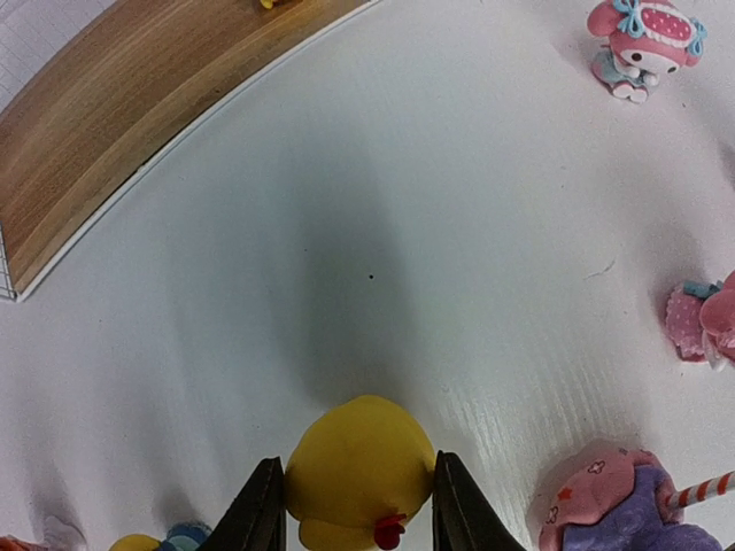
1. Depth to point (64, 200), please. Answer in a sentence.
The camera is 17.1 centimeters from point (64, 200).
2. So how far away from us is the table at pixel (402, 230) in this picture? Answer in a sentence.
I'd say 15.2 centimeters.
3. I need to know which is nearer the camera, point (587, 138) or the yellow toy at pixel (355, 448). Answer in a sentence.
The yellow toy at pixel (355, 448) is the nearer one.
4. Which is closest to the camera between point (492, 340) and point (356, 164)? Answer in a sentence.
It's point (492, 340).
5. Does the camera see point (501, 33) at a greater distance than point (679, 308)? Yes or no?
yes
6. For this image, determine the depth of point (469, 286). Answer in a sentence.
The depth is 14.3 centimeters.
